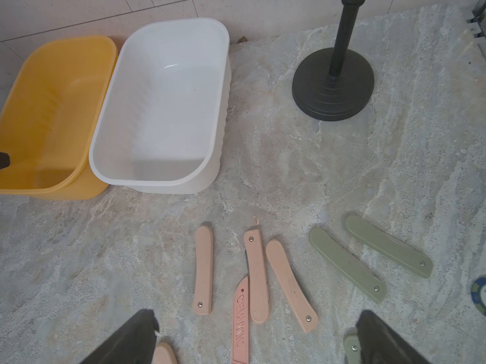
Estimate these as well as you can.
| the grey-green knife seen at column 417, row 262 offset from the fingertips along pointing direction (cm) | 12 |
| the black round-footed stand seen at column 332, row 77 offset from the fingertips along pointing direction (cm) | 29 |
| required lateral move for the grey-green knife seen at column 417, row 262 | right |
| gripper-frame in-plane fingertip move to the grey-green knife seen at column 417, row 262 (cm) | 18 right, then 8 down |
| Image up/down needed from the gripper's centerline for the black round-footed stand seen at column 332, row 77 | up |
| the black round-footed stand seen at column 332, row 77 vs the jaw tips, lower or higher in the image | higher |
